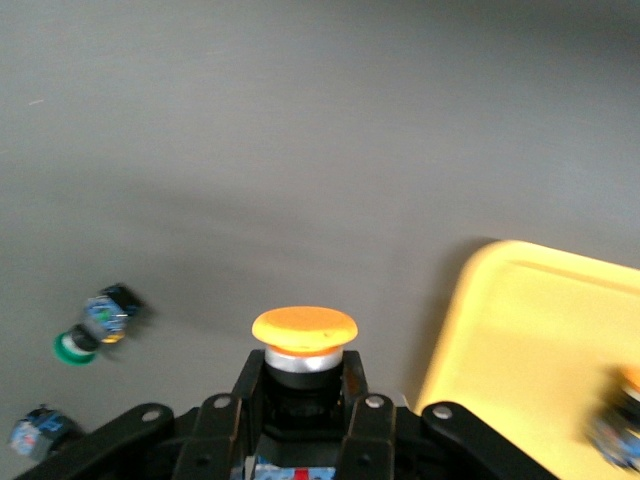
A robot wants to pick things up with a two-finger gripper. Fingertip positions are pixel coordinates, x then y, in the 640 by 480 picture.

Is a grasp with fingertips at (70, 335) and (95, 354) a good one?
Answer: No

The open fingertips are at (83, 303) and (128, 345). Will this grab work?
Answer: Yes

